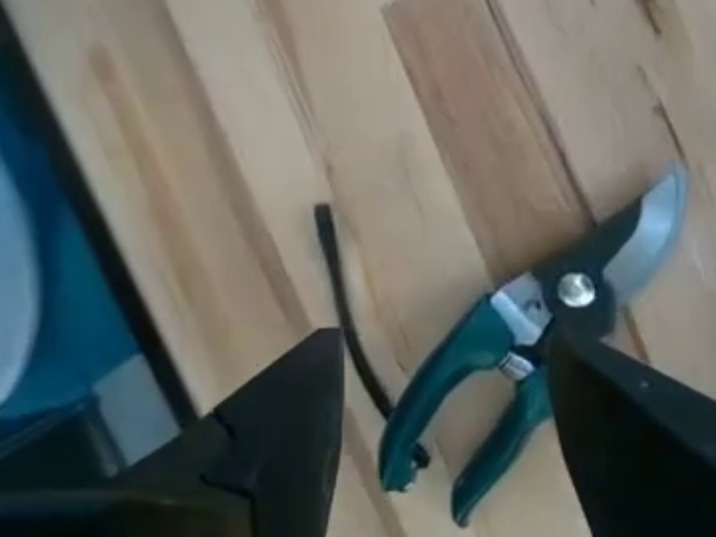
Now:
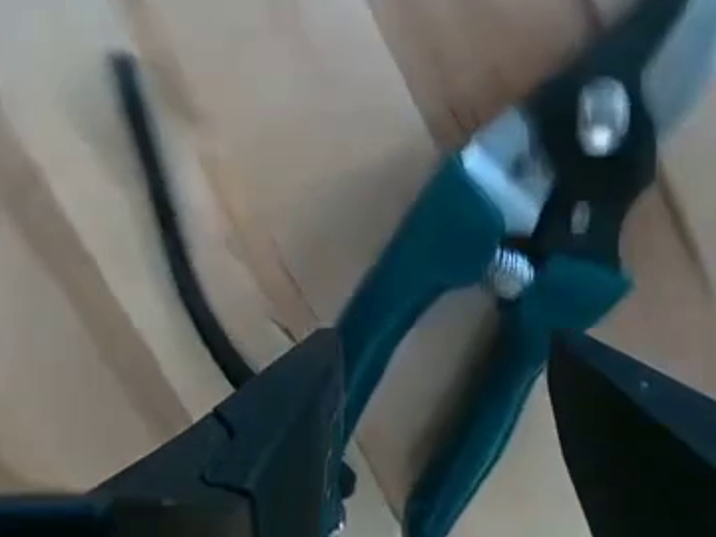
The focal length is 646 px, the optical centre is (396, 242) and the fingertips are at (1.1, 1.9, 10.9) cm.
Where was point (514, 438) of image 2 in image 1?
[524, 452]
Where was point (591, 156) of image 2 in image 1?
[571, 306]
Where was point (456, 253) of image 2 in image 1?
[485, 348]
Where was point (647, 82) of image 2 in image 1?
[607, 273]
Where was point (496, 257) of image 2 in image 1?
[508, 356]
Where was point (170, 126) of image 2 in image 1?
[345, 242]
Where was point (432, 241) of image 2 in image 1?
[472, 338]
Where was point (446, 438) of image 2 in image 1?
[484, 448]
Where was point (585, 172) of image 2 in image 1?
[569, 313]
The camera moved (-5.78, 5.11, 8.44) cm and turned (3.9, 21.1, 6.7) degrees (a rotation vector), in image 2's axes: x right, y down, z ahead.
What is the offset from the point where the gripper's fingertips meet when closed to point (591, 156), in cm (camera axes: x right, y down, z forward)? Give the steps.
Same point in image 1: (571, 306)
Lens distortion: small
Corrected for the turn = (571, 306) rotated by (-3.9, -21.1, -6.7) degrees = (338, 342)
Parallax in x = 338 − 591 = -253 px
Pixels from centre = 338 − 396 = -58 px
Depth = (focal length × move right − pixels from centre × move ahead) / parallax = (646 × (-5.78) − (-58) × 8.44) / (-253) = (-3733.88 − (-489.52)) / (-253) = -3244.36 / (-253) = 12.8 cm
Right of the camera = (x − centre x) × depth / focal length = (591 − 396) × 12.8 / 646 = 3.9 cm
Down from the camera = (y − centre y) × depth / focal length = (156 − 242) × 12.8 / 646 = -1.7 cm
From the fingertips = (right, down, depth) − fingertips = (3.9, -1.7, 12.8) − (1.1, 1.9, 10.9) = (2.8, -3.6, 1.9) cm
Between the fingers? no
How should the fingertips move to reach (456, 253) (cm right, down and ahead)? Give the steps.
Same point in image 1: (485, 348)
Lens distortion: small
Corrected for the turn = (485, 348) rotated by (-3.9, -21.1, -6.7) degrees = (259, 399)
Parallax in x = 259 − 456 = -197 px
Pixels from centre = 259 − 396 = -137 px
Depth = (focal length × move right − pixels from centre × move ahead) / parallax = (646 × (-5.78) − (-137) × 8.44) / (-197) = (-3733.88 − (-1156.28)) / (-197) = -2577.6 / (-197) = 13.1 cm
Right of the camera = (x − centre x) × depth / focal length = (456 − 396) × 13.1 / 646 = 1.2 cm
Down from the camera = (y − centre y) × depth / focal length = (253 − 242) × 13.1 / 646 = 0.2 cm
From the fingertips = (right, down, depth) − fingertips = (1.2, 0.2, 13.1) − (1.1, 1.9, 10.9) = (0.1, -1.7, 2.2) cm
Between the fingers? no
